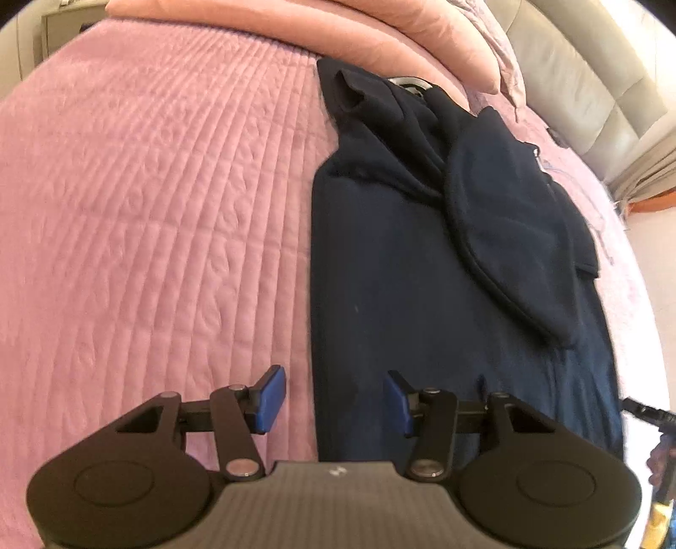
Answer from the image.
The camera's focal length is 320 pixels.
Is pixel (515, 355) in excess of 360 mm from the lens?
No.
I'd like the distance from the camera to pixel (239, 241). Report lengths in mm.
Looks like 191 mm.
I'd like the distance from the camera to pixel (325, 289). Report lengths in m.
That's 0.196 m.
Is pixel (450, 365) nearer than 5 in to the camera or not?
No.
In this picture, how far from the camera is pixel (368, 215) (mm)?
Its depth is about 230 mm.
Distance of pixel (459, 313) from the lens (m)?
Roughly 0.235 m.
